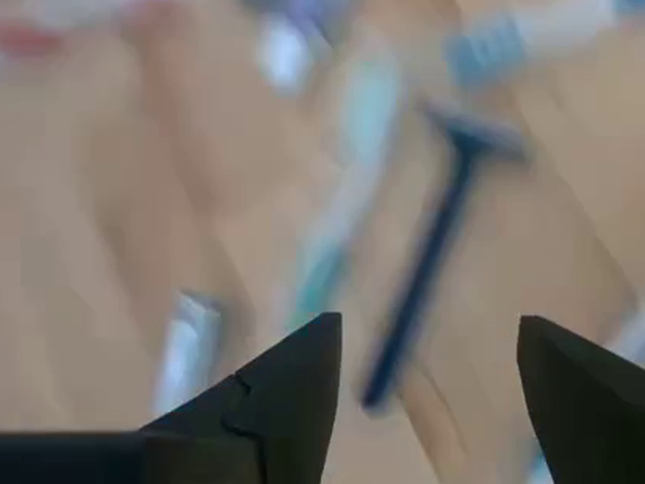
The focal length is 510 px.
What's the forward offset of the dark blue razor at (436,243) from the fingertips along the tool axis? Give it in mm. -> 81 mm
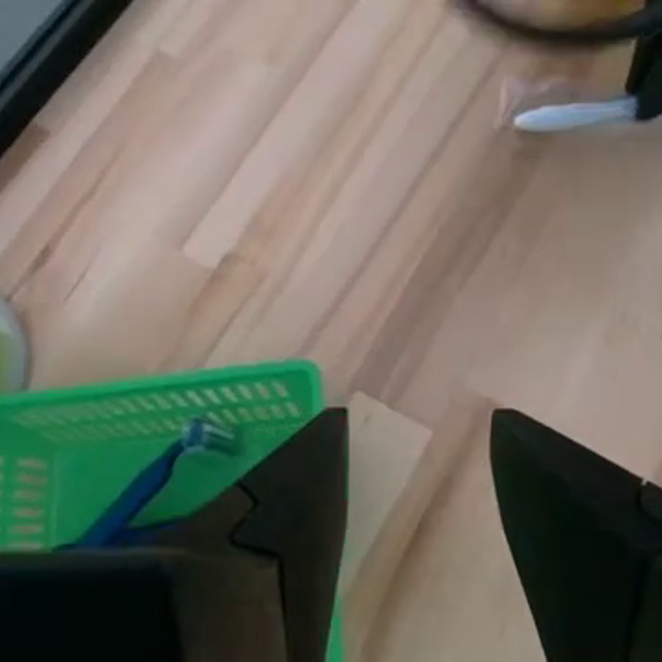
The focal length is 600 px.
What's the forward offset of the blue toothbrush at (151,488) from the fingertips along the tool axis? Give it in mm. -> 116 mm
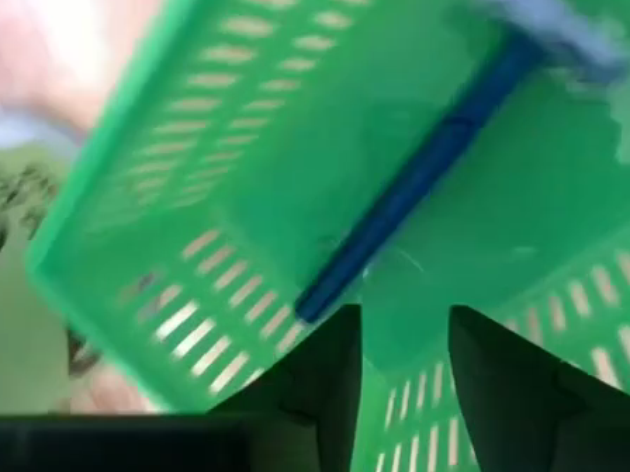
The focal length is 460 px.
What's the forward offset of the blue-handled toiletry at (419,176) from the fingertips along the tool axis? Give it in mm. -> 19 mm
